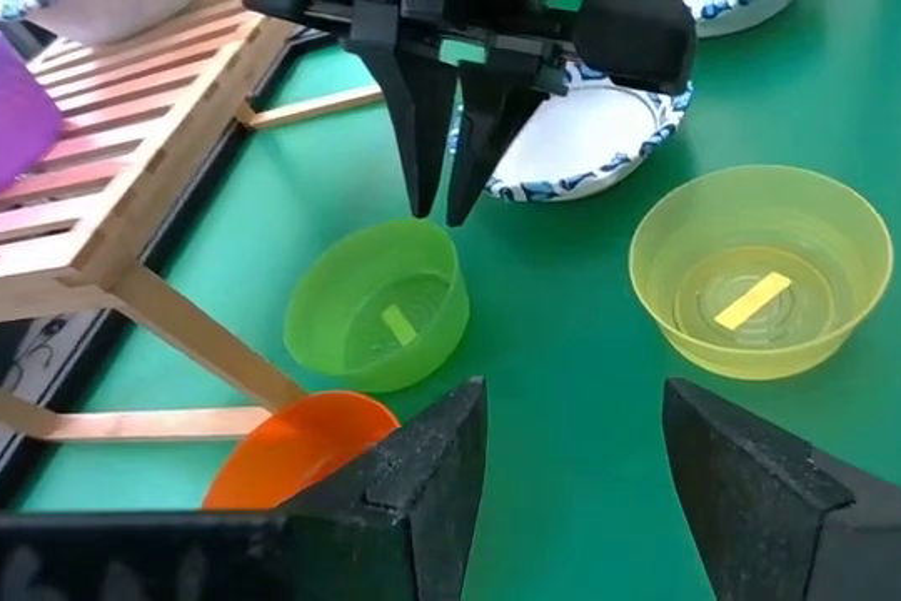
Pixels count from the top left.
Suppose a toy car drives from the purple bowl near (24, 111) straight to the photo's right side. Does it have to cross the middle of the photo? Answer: yes
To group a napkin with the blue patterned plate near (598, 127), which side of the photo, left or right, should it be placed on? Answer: right
